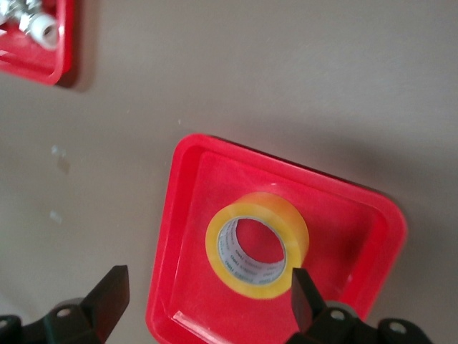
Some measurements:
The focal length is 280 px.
Find the true width of the tape near [287, 236]. Tell me briefly. Answer: Best guess: 4.2 in.
Checking: how far is the tape near [287, 236] from my camera right now? Tell me briefly. Answer: Somewhere near 11.1 in.
